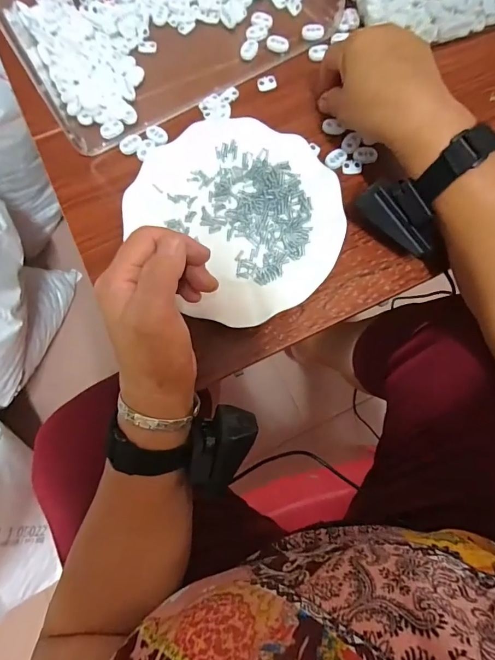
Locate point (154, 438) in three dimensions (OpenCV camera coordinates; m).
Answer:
(-0.059, 0.069, 0.246)

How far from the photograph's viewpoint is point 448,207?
0.940 feet

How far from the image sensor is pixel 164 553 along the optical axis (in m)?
0.292

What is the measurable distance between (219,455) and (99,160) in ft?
0.973

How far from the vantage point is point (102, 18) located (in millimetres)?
388

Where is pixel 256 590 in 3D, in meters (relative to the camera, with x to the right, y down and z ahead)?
(0.006, 0.161, 0.240)

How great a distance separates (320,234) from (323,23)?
0.241 meters

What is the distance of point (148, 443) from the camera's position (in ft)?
0.807

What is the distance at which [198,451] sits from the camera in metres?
0.261

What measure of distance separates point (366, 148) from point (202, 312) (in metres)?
0.223

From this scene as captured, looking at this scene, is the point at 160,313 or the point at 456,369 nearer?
the point at 160,313

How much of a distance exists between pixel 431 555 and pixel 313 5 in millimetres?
497

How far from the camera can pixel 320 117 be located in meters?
0.378

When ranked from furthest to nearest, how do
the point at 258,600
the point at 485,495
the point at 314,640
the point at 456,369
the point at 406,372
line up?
the point at 406,372
the point at 456,369
the point at 485,495
the point at 258,600
the point at 314,640

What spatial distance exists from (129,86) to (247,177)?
5.84 inches

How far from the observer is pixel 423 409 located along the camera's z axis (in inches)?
14.23

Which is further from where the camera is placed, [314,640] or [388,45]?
[388,45]

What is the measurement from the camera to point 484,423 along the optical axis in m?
0.321

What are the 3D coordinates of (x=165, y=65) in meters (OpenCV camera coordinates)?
(-0.083, -0.268, 0.394)

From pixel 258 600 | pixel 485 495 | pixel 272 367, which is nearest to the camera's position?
pixel 258 600

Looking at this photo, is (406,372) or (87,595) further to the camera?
(406,372)

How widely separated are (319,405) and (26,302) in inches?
24.10

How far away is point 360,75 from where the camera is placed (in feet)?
0.976
